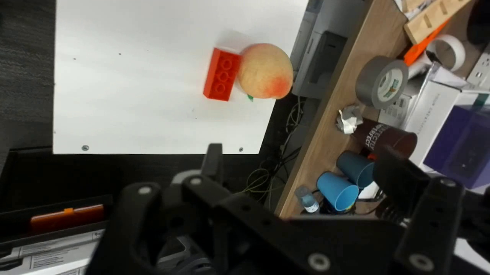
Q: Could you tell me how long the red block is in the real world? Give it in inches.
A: Around 2.5 in.
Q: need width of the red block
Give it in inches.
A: Around 1.4 in.
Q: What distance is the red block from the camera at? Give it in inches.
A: Around 14.1 in.
